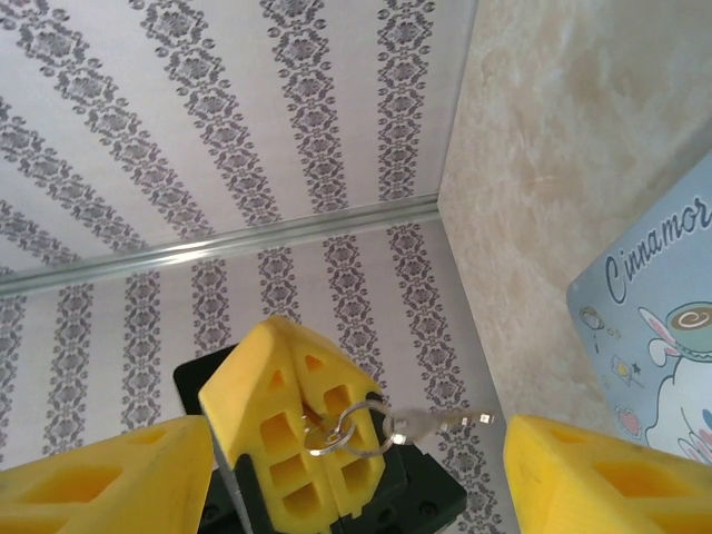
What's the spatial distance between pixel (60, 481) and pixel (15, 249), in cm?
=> 93.2
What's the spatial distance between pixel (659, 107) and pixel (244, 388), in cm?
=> 28.4
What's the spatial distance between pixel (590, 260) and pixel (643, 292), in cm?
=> 18.5
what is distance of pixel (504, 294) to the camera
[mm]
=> 581
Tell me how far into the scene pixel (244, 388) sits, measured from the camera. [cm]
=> 12.6
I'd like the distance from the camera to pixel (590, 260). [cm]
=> 36.3
